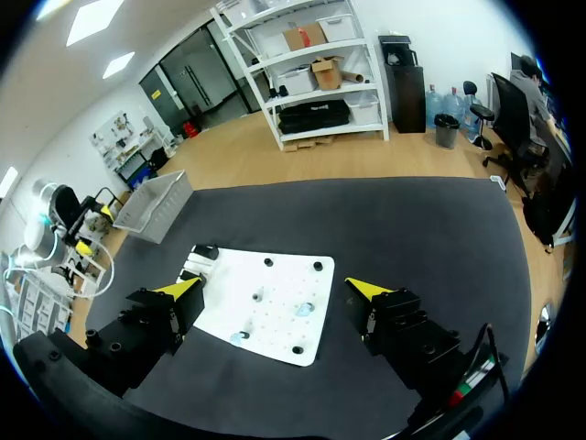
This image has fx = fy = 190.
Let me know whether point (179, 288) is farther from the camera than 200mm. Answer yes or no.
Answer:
no
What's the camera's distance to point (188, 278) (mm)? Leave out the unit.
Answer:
316
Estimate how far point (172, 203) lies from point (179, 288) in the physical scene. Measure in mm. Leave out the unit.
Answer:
507
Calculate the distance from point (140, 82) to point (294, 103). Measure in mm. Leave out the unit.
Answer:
4340
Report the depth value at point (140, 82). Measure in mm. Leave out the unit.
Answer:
3052
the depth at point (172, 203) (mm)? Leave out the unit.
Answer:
512
